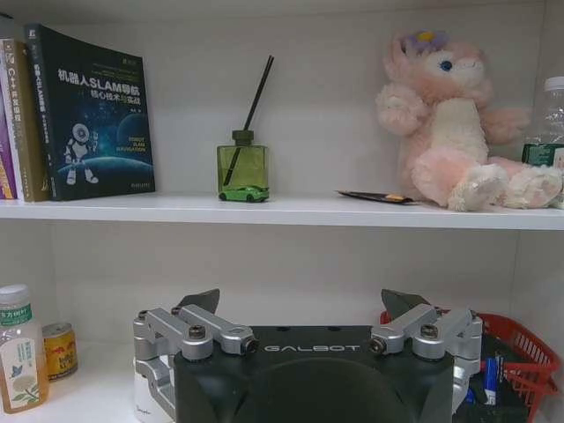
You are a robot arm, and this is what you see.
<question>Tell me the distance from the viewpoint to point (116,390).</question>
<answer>Roughly 61.1 centimeters from the viewpoint.</answer>
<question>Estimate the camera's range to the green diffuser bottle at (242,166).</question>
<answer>63.5 centimeters from the camera.</answer>
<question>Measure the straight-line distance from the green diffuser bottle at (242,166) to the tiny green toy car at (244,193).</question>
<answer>Looks like 14.0 centimeters.</answer>
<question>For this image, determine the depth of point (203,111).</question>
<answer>Looks like 66.4 centimeters.</answer>
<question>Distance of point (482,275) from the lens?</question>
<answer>Its depth is about 65.6 centimeters.</answer>
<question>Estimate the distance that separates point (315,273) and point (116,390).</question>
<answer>41.8 centimeters</answer>
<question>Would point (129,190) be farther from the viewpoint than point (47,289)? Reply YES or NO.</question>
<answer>NO</answer>
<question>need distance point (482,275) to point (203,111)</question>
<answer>Approximately 62.0 centimeters.</answer>
